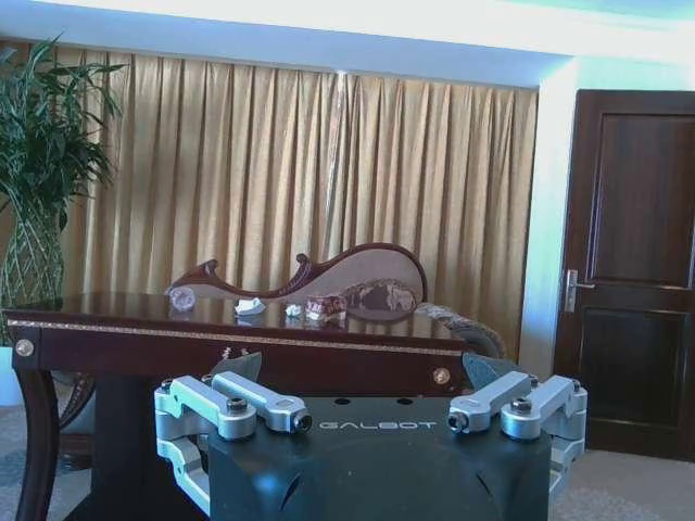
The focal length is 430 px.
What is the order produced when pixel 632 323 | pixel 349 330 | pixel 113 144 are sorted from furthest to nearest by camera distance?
pixel 113 144, pixel 632 323, pixel 349 330

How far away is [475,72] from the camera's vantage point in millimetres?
2891

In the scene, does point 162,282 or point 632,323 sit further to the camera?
point 162,282

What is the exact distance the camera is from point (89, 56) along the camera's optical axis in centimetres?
308.9

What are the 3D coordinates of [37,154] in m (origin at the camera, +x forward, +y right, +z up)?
(2.365, -1.720, 0.609)

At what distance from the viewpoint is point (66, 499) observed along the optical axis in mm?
1639

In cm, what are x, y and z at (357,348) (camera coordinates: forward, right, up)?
(110.2, 3.8, -22.3)

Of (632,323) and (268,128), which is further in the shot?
(268,128)

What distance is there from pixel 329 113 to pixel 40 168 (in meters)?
1.911

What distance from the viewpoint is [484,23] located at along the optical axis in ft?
8.008

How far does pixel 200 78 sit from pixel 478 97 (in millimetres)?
2132

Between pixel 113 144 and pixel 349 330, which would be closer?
pixel 349 330

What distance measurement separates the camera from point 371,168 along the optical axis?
129.13 inches

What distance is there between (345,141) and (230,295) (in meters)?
1.476

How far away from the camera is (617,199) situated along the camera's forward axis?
2.367 meters

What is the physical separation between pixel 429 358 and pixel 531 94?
3.003 metres

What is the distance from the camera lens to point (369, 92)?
3.260 metres

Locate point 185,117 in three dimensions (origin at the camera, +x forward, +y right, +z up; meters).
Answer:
(3.166, -1.184, 1.088)

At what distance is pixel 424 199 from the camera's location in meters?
3.314

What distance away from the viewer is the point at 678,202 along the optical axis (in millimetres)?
2313

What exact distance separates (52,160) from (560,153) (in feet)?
9.760

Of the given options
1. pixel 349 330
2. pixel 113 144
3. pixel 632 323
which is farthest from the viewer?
pixel 113 144

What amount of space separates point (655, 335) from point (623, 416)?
47.1cm
